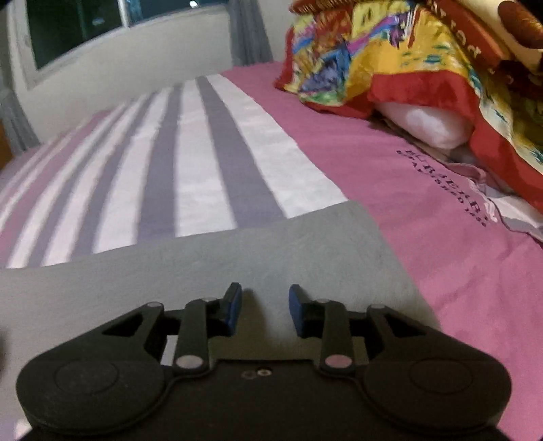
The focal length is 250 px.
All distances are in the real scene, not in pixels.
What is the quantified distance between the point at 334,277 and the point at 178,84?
1043mm

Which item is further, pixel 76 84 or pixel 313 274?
pixel 76 84

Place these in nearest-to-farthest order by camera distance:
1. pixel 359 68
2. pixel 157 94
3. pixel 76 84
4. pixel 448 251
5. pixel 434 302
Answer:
pixel 434 302 → pixel 448 251 → pixel 359 68 → pixel 157 94 → pixel 76 84

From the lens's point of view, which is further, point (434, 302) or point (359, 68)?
point (359, 68)

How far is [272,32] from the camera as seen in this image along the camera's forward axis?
54.68 inches

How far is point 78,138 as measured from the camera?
621 mm

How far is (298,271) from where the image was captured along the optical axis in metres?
0.172

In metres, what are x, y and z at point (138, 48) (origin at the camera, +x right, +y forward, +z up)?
(-0.883, 1.227, 1.251)

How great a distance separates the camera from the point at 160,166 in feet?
1.103

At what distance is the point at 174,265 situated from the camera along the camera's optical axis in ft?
0.659

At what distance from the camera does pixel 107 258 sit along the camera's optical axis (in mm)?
216

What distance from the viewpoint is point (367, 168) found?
0.919ft

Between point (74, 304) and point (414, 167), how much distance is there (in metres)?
0.414

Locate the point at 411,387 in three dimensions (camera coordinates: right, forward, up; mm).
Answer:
(33, 42, -36)

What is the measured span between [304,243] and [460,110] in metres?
0.246

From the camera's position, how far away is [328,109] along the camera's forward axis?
409 millimetres

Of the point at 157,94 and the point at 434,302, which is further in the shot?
the point at 157,94

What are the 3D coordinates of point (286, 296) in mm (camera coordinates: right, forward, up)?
(13, 160, -44)

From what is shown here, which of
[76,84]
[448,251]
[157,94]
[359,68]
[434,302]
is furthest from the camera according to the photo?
[76,84]

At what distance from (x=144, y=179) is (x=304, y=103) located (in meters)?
0.329

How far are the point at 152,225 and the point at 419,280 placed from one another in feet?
0.839

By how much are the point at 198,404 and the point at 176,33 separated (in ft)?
6.363

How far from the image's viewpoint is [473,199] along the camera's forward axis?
22.9 cm
